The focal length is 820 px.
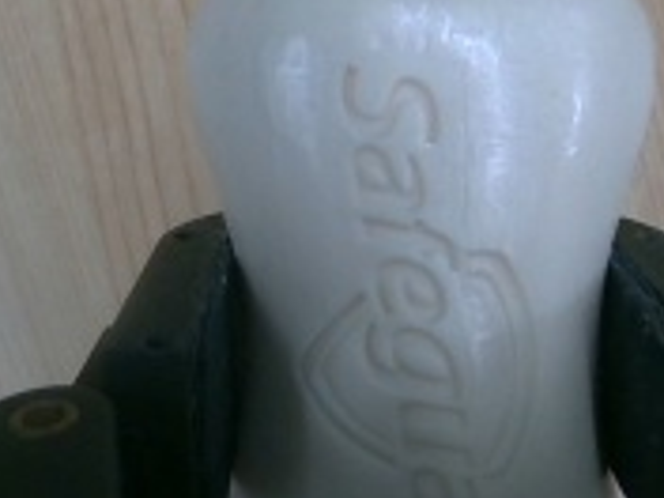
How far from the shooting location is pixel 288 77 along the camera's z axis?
7.4cm

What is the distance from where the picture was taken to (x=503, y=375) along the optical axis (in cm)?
7.5

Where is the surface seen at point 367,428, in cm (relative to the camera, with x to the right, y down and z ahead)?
(0.3, 1.6, 7.5)

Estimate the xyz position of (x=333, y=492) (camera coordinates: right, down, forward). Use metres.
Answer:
(0.000, 0.023, 0.076)

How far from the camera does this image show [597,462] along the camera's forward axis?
8.4cm

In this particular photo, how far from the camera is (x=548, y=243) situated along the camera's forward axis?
0.076m

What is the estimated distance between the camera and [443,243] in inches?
2.88

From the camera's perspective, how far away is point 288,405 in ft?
0.258

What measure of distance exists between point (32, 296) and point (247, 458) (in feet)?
0.334

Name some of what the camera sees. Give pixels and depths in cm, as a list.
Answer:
- white soap (424, 277): 7.3 cm

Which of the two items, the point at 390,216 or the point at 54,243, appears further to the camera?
the point at 54,243

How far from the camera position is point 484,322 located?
74mm

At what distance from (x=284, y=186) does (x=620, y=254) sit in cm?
3.8

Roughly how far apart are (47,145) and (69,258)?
0.024 metres

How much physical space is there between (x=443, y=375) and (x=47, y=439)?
0.111 feet

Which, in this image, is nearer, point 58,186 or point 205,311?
point 205,311

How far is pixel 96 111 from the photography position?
17.0cm

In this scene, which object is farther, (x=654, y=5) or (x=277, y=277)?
(x=654, y=5)
